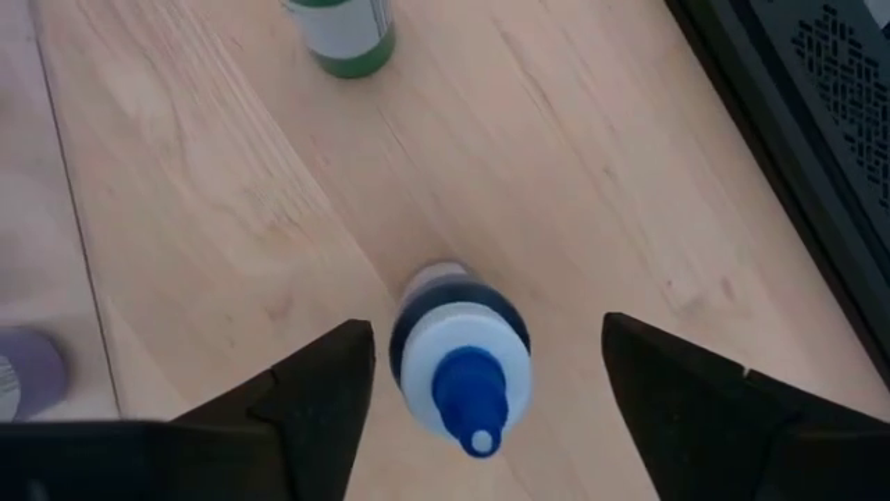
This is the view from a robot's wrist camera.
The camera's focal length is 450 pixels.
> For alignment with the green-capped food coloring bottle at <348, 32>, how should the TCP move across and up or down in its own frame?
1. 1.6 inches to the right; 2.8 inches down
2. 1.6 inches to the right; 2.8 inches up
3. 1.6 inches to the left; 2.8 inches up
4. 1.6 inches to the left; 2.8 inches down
3
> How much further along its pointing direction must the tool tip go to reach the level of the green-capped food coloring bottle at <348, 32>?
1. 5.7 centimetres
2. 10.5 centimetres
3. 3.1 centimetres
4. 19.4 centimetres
1
